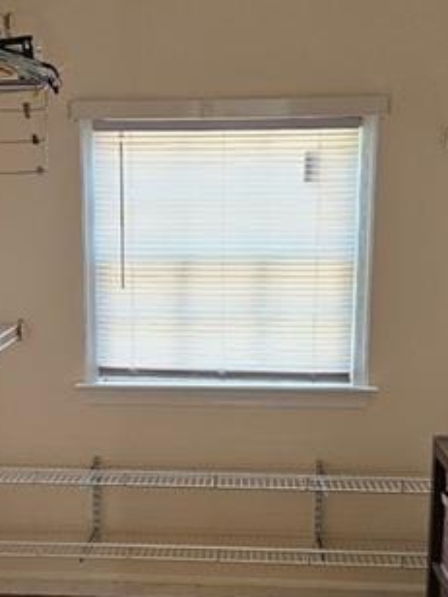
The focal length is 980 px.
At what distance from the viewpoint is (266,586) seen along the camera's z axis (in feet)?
12.2

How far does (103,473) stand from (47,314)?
639mm

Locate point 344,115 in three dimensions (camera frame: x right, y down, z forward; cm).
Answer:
(41, -63, 353)

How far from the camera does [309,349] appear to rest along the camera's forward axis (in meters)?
3.68

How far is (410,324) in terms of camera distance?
3.61 metres

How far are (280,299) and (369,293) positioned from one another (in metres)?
0.32

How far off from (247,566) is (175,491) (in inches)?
16.0

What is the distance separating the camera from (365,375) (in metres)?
3.64

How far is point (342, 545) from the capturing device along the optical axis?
3.71 meters

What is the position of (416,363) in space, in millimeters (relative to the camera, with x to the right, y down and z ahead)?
(696, 243, 3630)

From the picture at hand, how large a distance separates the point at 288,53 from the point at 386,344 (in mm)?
1090

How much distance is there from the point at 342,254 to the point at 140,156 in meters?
0.82

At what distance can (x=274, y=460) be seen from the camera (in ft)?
12.1

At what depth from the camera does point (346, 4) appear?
11.5 feet

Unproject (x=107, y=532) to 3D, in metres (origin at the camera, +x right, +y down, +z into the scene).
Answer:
(-0.46, 0.92, 3.74)

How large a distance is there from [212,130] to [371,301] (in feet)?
2.76

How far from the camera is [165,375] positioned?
12.2 ft

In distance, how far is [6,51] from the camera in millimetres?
2669
